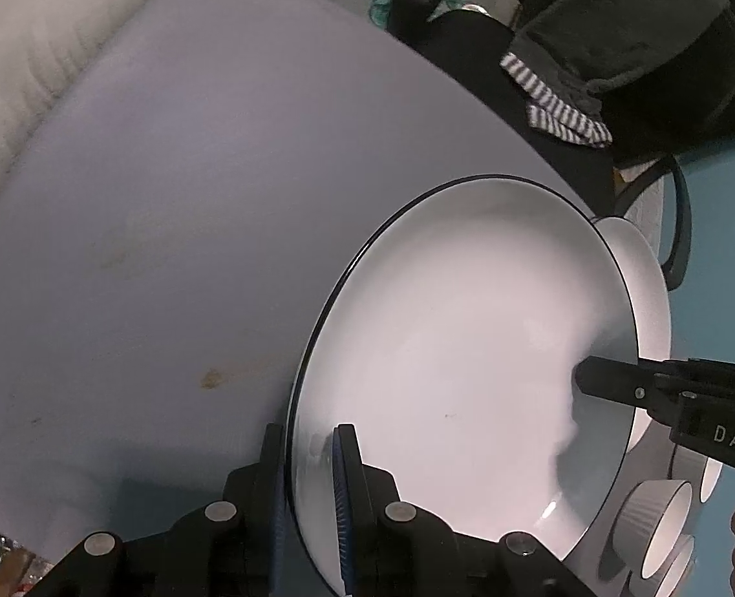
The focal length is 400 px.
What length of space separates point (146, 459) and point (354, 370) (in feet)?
0.378

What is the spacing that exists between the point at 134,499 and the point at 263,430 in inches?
2.99

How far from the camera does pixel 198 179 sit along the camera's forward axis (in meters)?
0.169

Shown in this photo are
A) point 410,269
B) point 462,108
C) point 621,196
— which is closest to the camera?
point 410,269

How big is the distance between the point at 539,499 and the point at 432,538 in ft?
0.428

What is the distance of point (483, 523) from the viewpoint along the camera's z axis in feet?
0.484

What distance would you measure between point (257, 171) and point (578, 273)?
6.12 inches

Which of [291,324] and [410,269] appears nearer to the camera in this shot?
[410,269]

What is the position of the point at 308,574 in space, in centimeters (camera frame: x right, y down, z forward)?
(-2.8, 15.4, 18.2)

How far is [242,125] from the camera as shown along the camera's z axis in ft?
0.584

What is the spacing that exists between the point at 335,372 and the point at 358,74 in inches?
6.91

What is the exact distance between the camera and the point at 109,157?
5.95 inches

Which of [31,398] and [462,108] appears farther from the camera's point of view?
[462,108]

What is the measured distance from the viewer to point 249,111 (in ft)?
0.589

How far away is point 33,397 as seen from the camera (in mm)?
133

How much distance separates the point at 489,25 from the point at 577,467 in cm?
67.6

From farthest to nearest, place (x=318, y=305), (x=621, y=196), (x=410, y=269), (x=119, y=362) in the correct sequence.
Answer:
1. (x=621, y=196)
2. (x=318, y=305)
3. (x=119, y=362)
4. (x=410, y=269)

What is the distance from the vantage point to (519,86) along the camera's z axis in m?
0.553

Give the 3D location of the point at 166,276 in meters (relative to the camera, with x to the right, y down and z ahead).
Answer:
(-0.090, -0.011, 0.162)

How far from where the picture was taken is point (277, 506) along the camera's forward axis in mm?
77

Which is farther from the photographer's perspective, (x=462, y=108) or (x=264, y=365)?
(x=462, y=108)

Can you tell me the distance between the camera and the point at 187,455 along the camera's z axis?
162mm

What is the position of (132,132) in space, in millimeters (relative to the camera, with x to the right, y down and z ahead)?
(-110, -84, 156)
